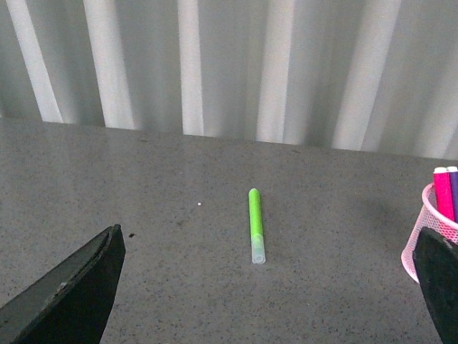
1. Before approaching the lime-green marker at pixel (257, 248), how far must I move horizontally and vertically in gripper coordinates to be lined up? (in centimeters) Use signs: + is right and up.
[2.1, -23.6]
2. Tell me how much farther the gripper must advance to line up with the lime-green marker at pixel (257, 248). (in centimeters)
25.1
